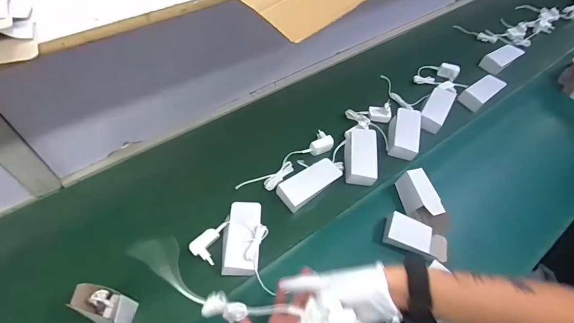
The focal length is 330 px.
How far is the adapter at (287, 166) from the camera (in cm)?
79.1
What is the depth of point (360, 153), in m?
0.799
